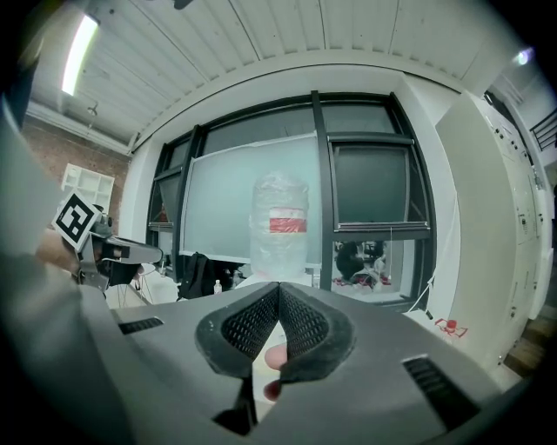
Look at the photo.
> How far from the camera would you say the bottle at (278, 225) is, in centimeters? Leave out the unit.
50.1
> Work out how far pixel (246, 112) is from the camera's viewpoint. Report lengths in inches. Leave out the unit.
56.5
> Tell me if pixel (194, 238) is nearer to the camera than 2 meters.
yes
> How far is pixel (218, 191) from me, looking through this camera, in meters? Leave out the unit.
1.372
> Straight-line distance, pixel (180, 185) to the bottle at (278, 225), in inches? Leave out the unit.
66.1
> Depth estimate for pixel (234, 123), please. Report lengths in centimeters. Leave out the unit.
153.8
